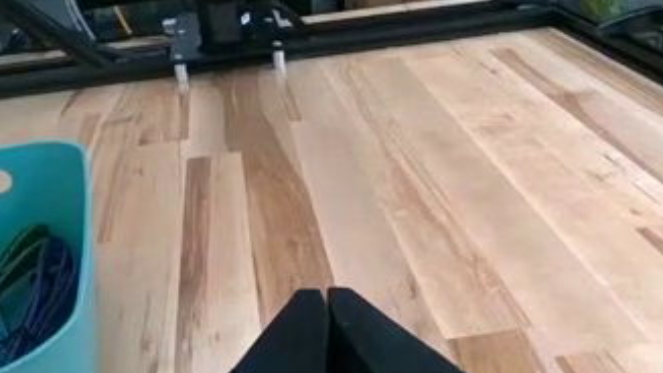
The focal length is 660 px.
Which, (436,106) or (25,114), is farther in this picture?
(25,114)

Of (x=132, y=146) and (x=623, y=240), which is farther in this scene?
(x=132, y=146)

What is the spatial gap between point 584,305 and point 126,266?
25.7 cm

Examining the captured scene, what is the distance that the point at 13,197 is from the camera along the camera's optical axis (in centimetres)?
36.3

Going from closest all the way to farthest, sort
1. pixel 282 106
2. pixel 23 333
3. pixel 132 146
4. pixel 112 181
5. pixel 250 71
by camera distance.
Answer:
pixel 23 333, pixel 112 181, pixel 132 146, pixel 282 106, pixel 250 71

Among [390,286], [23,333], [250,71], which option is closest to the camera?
[23,333]

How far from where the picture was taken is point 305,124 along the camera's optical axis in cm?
56.3

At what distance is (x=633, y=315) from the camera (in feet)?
1.088

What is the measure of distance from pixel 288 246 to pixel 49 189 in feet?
0.474

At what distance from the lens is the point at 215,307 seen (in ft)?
1.151

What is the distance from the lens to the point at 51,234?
1.207ft

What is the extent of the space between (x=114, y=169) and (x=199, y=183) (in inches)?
3.21

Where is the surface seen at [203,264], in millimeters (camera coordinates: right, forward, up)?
(-78, 388, -47)

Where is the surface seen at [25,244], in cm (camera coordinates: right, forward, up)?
(-17.6, 35.9, -3.3)

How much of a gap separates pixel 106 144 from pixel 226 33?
21.4 cm

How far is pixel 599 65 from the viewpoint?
0.632m

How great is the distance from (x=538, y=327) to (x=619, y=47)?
1.334 feet

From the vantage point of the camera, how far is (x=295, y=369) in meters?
0.073

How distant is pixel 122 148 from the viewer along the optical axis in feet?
1.775

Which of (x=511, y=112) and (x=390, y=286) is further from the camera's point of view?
(x=511, y=112)

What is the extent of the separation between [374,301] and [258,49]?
42.1 cm

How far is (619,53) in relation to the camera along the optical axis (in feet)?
2.103

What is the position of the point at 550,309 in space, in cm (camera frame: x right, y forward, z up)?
(10.9, 33.8, -6.2)
